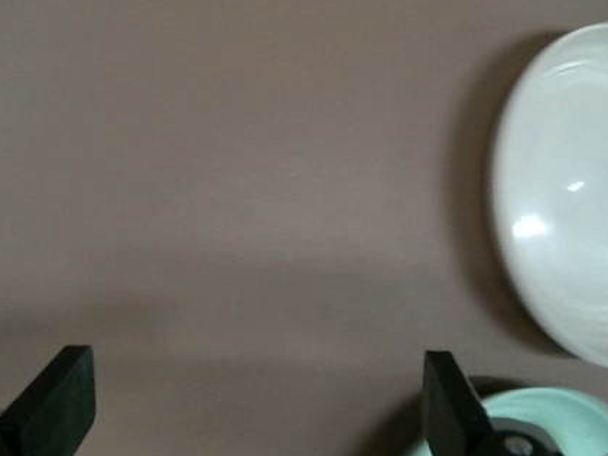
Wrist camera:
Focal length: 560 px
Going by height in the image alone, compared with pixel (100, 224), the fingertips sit lower.
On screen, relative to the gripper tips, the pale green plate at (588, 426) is lower.
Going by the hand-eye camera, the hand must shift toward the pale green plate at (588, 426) down.
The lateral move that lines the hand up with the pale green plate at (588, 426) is 17 cm to the right.
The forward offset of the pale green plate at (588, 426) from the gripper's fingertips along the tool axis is 14 cm.
